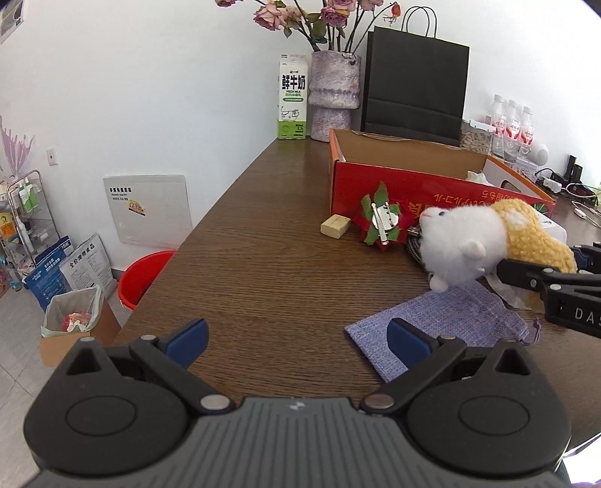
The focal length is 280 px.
Of the spot at pixel (371, 214) and the spot at pixel (450, 84), the camera is closer to the spot at pixel (371, 214).
Between the spot at pixel (120, 104) and the spot at pixel (444, 46), the one that comes first in depth is the spot at pixel (444, 46).
Between the spot at pixel (458, 297) and the spot at pixel (143, 249), the more distant from the lens is the spot at pixel (143, 249).
Judging by eye, the spot at pixel (260, 177) is 17.7 in from the camera.
distance from the spot at pixel (260, 177) to the spot at pixel (371, 214) is roughly 9.2 in
